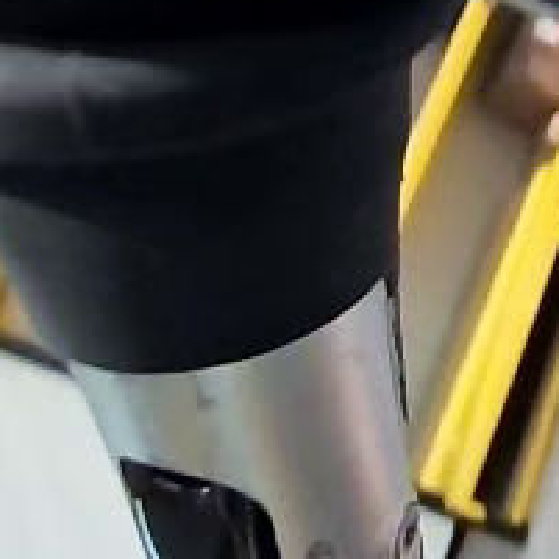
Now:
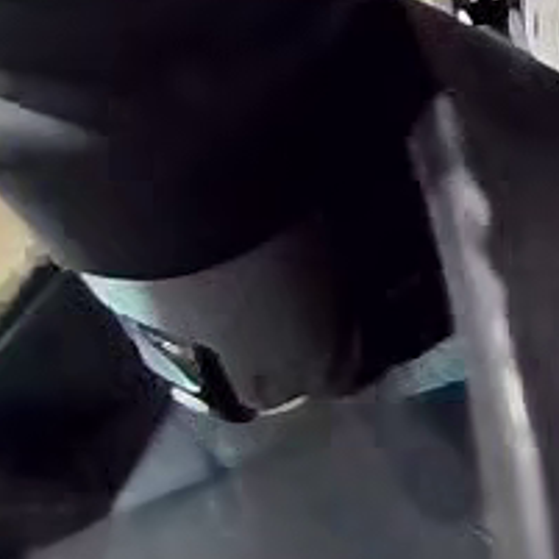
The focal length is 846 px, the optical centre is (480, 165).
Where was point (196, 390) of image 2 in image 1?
on the gripper
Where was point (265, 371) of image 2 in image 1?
on the gripper
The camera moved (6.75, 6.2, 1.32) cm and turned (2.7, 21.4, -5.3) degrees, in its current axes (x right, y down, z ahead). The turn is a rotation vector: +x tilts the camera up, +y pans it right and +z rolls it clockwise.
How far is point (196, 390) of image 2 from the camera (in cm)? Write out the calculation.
Same point in image 1: it moves with the camera, so can't triangulate
Depth by eye ≈ 8.1 cm
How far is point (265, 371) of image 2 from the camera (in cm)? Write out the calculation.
Same point in image 1: it moves with the camera, so can't triangulate
Depth by eye ≈ 7.8 cm
